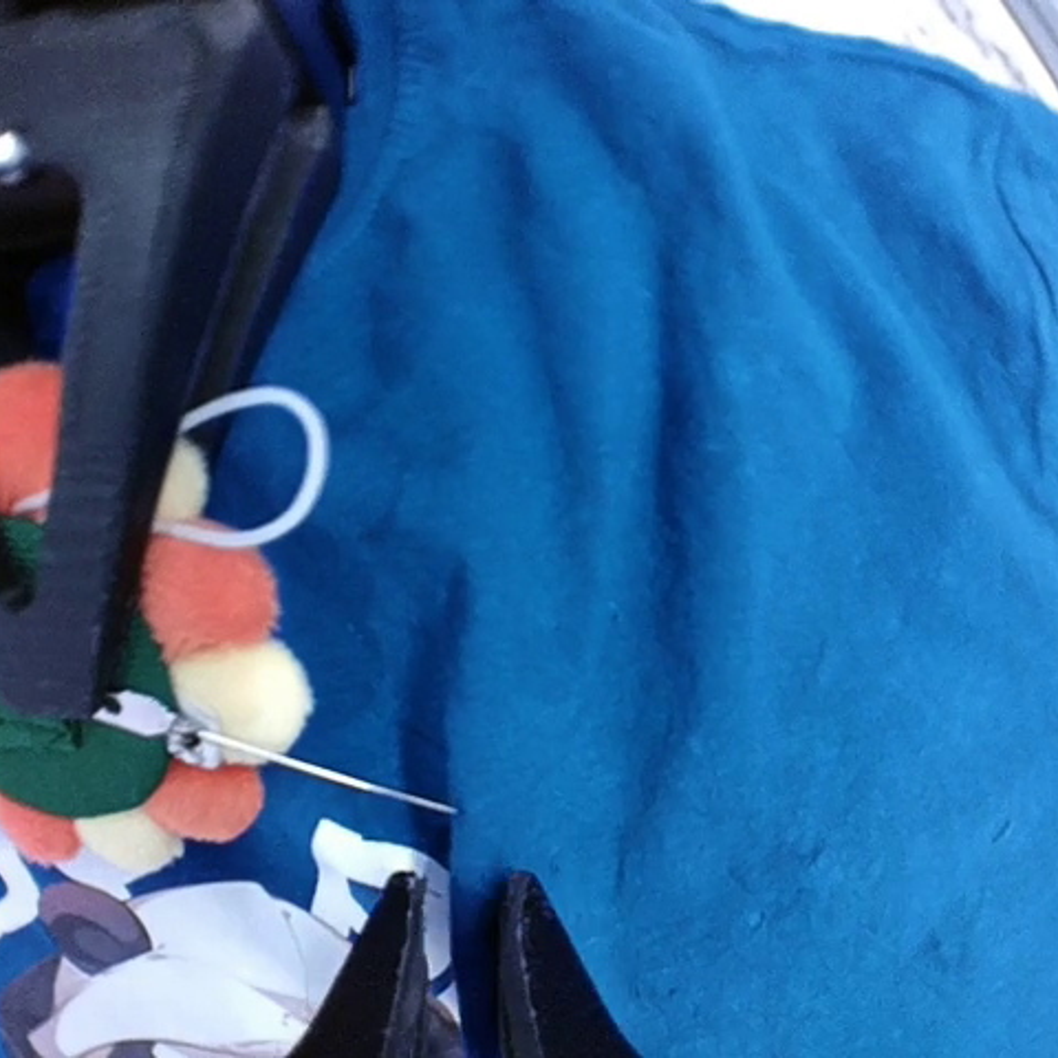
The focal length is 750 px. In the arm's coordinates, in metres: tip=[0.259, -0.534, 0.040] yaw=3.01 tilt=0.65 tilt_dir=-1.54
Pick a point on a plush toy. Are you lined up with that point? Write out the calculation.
Plush toy: at (67, 787)
Where the gripper would land, going straight down: (473, 881)
Gap right in the image ~ -0.048 m
Gap up in the image ~ 0.016 m
Image right, in the arm's axes = (cos(yaw), sin(yaw)) = (cos(3.01), sin(3.01)) = (-0.991, 0.131)
Image up, in the arm's axes = (-sin(yaw), cos(yaw)) = (-0.131, -0.991)
Move = gap right * image right + gap up * image up = -0.048 * (-0.991, 0.131) + 0.016 * (-0.131, -0.991) = (0.045, -0.022) m
Goal = tip + move = (0.259, -0.534) + (0.045, -0.022) = (0.304, -0.556) m
Distance to move = sqrt(0.045**2 + (-0.022)**2) = 0.050 m
Lined up (within 0.02 m)? 0.050 >= 0.02, so no
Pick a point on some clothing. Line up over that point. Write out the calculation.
Clothing: at (728, 560)
Where the gripper would land, going straight down: (473, 881)
Gap right in the image ~ 0.039 m
Gap up in the image ~ 0.049 m
Image right, in the arm's axes = (cos(yaw), sin(yaw)) = (cos(3.01), sin(3.01)) = (-0.991, 0.131)
Image up, in the arm's axes = (-sin(yaw), cos(yaw)) = (-0.131, -0.991)
Move = gap right * image right + gap up * image up = 0.039 * (-0.991, 0.131) + 0.049 * (-0.131, -0.991) = (-0.045, -0.043) m
Goal = tip + move = (0.259, -0.534) + (-0.045, -0.043) = (0.214, -0.577) m
Distance to move = sqrt((-0.045)**2 + (-0.043)**2) = 0.062 m
Already lined up (within 0.02 m)? 0.062 >= 0.02, so no
